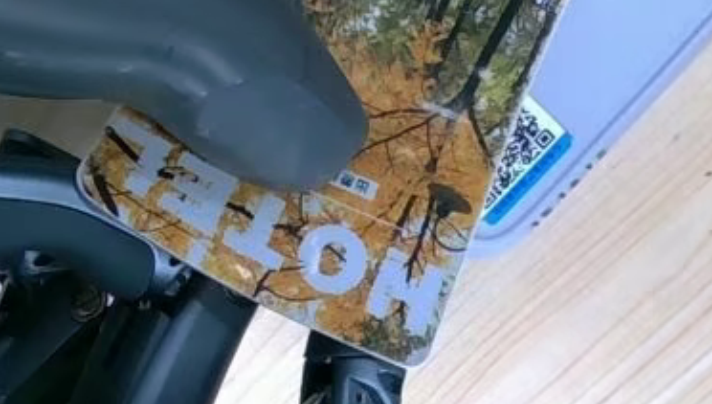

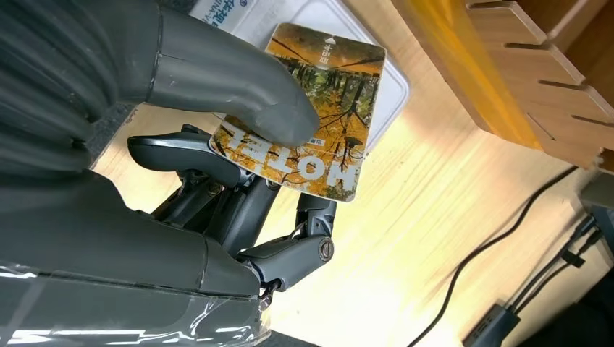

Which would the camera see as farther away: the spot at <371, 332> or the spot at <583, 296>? spot at <583, 296>
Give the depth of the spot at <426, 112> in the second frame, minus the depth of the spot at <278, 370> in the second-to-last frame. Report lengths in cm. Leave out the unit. 3.3
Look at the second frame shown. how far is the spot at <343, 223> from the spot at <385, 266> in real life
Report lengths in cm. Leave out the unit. 7.2
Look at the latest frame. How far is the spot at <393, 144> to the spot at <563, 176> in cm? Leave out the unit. 24.3
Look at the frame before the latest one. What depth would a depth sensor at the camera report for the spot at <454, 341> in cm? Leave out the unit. 22.9
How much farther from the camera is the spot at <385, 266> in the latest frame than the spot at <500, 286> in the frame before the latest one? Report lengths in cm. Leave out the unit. 7.2
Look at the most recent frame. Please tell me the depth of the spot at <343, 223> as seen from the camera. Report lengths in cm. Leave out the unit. 26.3
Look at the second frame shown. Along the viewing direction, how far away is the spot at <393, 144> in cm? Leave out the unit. 25.4
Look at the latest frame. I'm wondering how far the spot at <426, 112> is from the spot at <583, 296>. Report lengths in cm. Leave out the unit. 44.1
